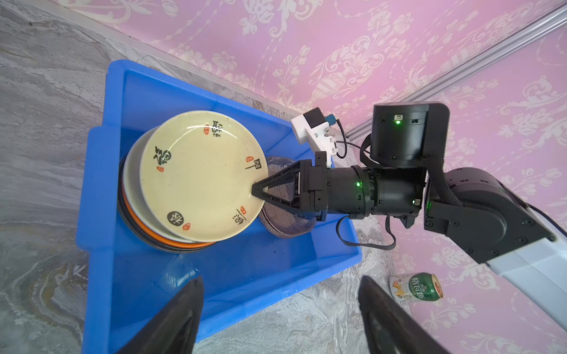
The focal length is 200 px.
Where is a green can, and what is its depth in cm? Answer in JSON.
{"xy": [417, 288], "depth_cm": 52.4}
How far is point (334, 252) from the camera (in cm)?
38.6
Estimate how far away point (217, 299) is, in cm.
23.6
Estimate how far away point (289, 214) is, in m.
0.376
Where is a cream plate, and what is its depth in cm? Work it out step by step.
Pixel: (199, 174)
Edge pixels: (137, 215), (258, 143)
Size in the image = √((258 - 137)² + (215 - 143)²) = 141 px
Physical size ≈ 16.3 cm
Depth = focal length × physical size / size in the image = 200 × 16.3 / 141 = 23.1 cm
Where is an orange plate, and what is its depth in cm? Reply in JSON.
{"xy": [171, 242], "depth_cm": 21.3}
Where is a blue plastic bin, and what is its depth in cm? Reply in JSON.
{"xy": [101, 184], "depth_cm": 14.8}
